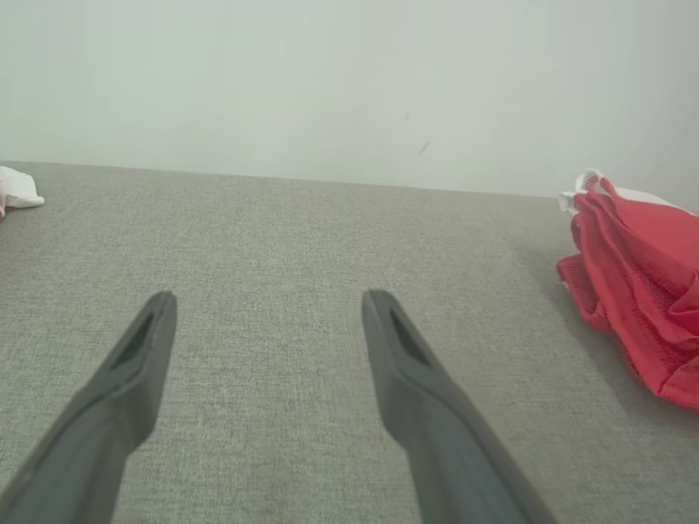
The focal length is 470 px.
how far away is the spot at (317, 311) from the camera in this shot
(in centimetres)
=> Looking through the camera, the spot at (317, 311) is about 26.6cm away.
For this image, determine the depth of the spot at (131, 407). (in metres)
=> From where the picture was taken, the spot at (131, 407) is about 0.074m away.
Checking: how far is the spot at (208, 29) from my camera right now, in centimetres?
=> The spot at (208, 29) lies at roughly 52.9cm from the camera.
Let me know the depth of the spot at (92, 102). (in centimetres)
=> The range from the camera to the spot at (92, 102) is 53.4cm.
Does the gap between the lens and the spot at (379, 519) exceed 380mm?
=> no
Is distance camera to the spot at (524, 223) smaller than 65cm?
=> yes
